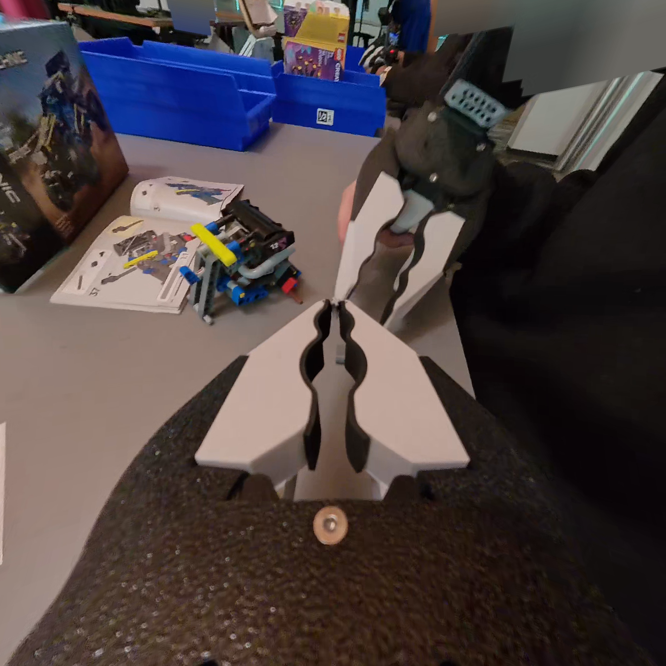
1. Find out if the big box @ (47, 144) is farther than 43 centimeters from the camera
no
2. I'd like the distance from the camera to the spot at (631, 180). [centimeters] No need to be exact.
21 centimeters
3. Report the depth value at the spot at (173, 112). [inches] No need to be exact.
18 inches
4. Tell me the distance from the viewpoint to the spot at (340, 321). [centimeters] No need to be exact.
12 centimeters
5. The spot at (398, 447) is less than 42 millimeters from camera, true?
no
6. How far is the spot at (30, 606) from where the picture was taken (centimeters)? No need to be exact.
12 centimeters
